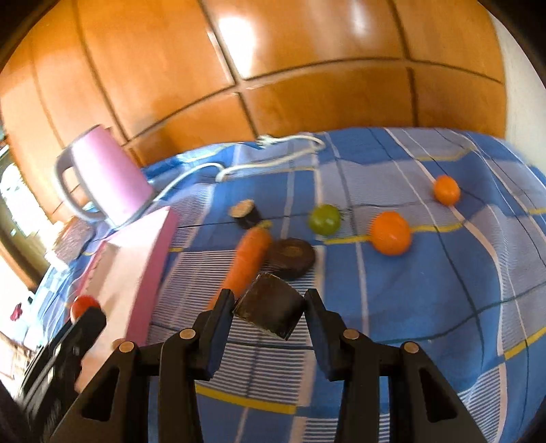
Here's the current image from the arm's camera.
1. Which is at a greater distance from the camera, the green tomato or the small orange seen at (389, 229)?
the green tomato
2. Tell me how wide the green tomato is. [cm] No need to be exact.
approx. 3 centimetres
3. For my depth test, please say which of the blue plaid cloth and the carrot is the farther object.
the carrot
